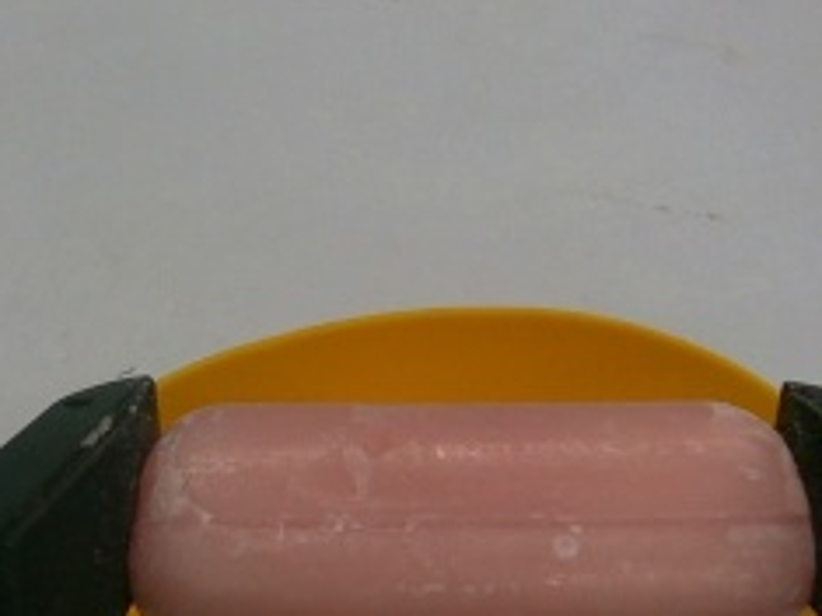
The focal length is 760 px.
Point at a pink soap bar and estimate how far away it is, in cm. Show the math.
Position in the image: (484, 540)
Opposite edges: (134, 539), (809, 539)
Size in the image = 809 - 134 = 675 px
Physical size ≈ 7.1 cm
Depth = focal length · physical size / size in the image = 760 · 7.1 / 675 = 8.0 cm
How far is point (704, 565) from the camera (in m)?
0.077
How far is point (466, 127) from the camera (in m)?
0.225
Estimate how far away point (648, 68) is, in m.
0.237
